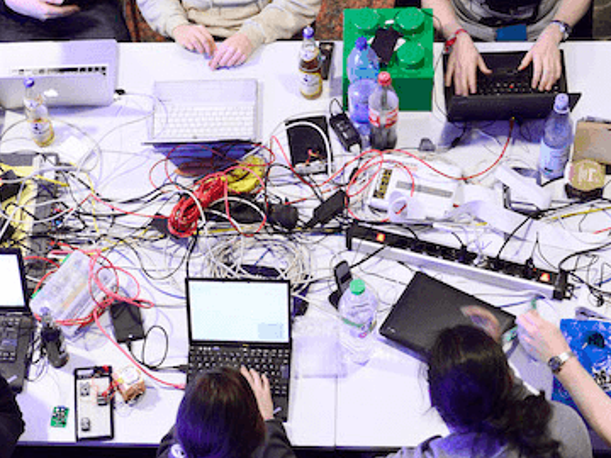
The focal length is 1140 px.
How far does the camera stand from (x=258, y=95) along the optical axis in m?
3.50

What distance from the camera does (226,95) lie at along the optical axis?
134 inches

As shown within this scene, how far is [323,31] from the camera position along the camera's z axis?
4568mm

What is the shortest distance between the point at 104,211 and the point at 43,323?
42 centimetres

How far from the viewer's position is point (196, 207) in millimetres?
3219

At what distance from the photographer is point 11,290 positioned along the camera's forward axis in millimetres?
2956

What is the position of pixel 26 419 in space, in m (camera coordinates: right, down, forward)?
(-0.71, 0.49, 2.85)

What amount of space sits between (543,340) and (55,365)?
1.25 meters

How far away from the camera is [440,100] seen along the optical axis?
11.5 feet

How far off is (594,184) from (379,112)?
62cm

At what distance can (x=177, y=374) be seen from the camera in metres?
2.95

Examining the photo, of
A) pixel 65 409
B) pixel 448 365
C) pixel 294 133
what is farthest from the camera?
pixel 294 133

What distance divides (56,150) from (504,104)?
132cm

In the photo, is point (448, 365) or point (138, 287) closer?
point (448, 365)

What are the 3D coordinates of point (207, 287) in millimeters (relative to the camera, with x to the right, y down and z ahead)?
(-248, 148, 2876)

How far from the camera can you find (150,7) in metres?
3.78

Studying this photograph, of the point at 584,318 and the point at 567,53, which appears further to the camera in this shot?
the point at 567,53

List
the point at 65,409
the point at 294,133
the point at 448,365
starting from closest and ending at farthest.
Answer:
1. the point at 448,365
2. the point at 65,409
3. the point at 294,133

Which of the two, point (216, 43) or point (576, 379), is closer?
point (576, 379)

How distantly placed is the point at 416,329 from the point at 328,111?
813 mm

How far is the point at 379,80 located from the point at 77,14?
1208 millimetres

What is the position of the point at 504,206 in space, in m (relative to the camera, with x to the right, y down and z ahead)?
(0.55, -0.06, 3.26)

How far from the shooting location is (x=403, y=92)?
3393 mm
